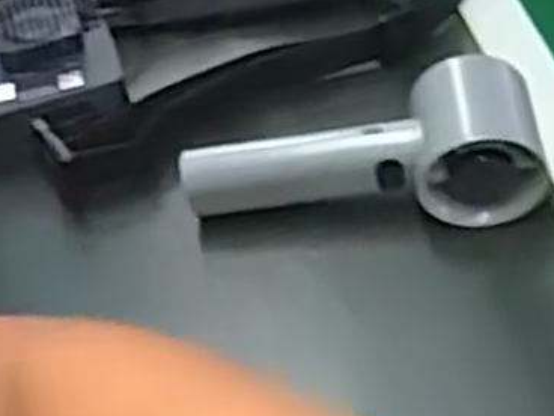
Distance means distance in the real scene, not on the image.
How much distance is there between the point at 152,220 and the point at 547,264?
182 millimetres

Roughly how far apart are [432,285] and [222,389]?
0.202 meters

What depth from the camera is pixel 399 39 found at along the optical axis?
53.0cm

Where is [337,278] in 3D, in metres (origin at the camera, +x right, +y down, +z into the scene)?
(0.029, 0.032, 0.487)

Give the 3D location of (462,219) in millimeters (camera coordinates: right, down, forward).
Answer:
(84, 5, 466)

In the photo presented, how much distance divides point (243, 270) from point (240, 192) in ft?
0.139

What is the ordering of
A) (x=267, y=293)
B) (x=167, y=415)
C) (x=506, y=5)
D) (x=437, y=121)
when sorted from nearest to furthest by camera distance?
(x=167, y=415) → (x=437, y=121) → (x=267, y=293) → (x=506, y=5)

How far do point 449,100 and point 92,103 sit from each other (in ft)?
0.575

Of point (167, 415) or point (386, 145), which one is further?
point (386, 145)

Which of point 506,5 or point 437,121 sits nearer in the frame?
point 437,121

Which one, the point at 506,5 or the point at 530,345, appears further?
the point at 506,5

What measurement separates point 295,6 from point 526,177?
182 millimetres

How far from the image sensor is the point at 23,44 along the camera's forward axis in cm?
52.3

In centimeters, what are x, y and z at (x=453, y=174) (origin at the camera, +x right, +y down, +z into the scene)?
(7.7, -1.5, 44.9)

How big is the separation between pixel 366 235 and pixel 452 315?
54 millimetres

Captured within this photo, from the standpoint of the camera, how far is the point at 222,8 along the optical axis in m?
0.579

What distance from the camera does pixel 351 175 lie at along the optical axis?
0.463 m

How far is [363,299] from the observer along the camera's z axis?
19.19 inches

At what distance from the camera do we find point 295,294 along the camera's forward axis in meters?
0.493

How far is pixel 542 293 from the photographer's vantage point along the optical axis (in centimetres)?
46.3

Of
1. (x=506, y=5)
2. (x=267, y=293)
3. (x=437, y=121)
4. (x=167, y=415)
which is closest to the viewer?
(x=167, y=415)

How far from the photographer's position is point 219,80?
517 mm

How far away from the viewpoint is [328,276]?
0.489m
